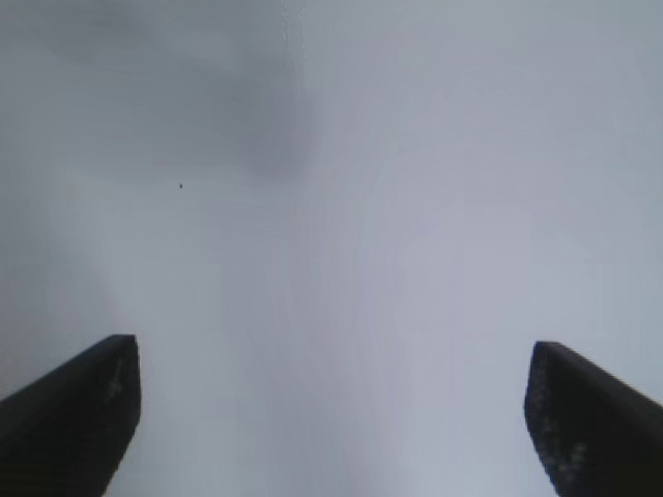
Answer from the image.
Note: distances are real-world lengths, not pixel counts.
I'd like to know the distance between the spot at <454, 49> and the spot at <505, 391>.
Answer:
19.2 cm
From where this photo was taken, how far away is the spot at <548, 363>?
Answer:
11.2 cm
If you stretched a string from the spot at <548, 363> straight to the spot at <609, 304>, how long would it be?
Answer:
21.5 cm
Find the distance between the spot at <241, 358> and the camera.
Answer:
30.4 cm
Estimate the camera's range to the spot at <505, 391>.
Answer:
30.5 cm
I need to know: is the spot at <454, 49> over 20 cm from the camera? Answer yes or no.
Answer:
yes
Does the spot at <609, 304> lie beyond 19 cm of the camera? Answer yes or no.
Answer:
yes
